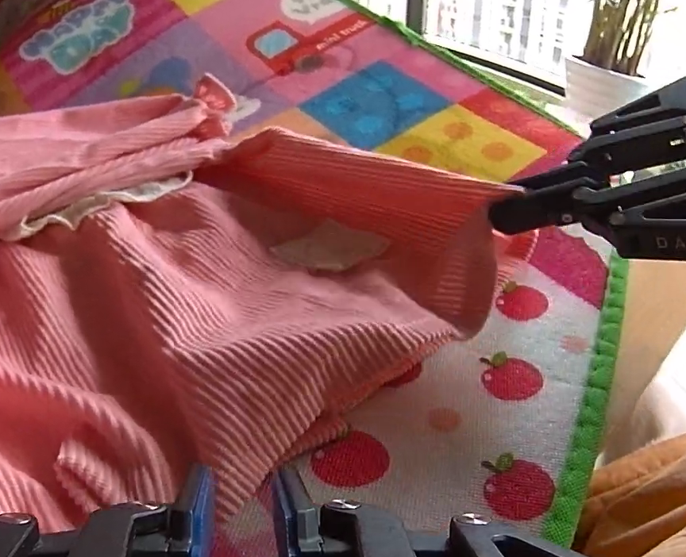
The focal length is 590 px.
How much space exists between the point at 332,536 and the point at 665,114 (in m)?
0.26

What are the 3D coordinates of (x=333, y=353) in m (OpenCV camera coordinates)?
(-0.004, 0.028, 0.220)

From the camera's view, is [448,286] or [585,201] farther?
[448,286]

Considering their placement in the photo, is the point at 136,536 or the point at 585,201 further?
the point at 585,201

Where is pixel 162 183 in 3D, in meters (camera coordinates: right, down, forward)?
(-0.115, -0.063, 0.370)

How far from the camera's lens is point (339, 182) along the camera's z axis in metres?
0.33

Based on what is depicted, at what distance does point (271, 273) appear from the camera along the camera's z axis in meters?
0.30

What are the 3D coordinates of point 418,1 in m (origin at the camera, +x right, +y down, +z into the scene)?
(0.435, -1.428, 2.826)

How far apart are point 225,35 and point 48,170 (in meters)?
0.31

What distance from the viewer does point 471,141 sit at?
1.418 feet

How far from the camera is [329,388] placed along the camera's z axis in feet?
0.72

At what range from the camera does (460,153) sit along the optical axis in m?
0.42

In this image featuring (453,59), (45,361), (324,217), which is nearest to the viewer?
(45,361)

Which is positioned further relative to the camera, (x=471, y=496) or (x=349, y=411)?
(x=349, y=411)

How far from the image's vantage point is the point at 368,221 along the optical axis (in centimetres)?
32.5

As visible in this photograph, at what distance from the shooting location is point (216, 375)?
0.20 m

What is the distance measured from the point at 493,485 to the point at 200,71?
0.48 metres

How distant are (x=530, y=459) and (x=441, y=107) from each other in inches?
12.71

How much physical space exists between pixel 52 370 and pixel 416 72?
402 mm

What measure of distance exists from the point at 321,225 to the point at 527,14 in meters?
2.64

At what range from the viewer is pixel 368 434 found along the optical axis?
0.23 m

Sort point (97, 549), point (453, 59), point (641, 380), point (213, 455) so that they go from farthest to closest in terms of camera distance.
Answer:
point (453, 59)
point (641, 380)
point (213, 455)
point (97, 549)

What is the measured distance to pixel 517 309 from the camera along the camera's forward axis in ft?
0.99
